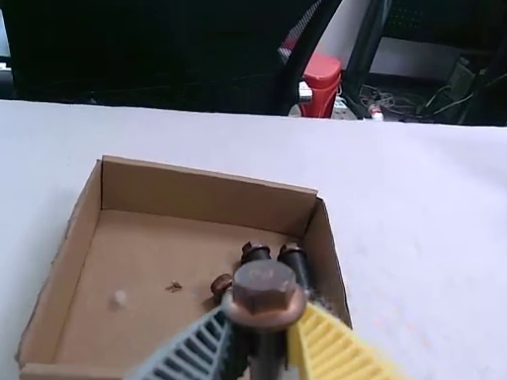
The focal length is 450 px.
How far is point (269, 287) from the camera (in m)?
0.112
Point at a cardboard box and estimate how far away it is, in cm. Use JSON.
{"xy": [152, 225], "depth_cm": 34.5}
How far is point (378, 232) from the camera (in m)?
0.389
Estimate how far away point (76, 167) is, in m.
0.375
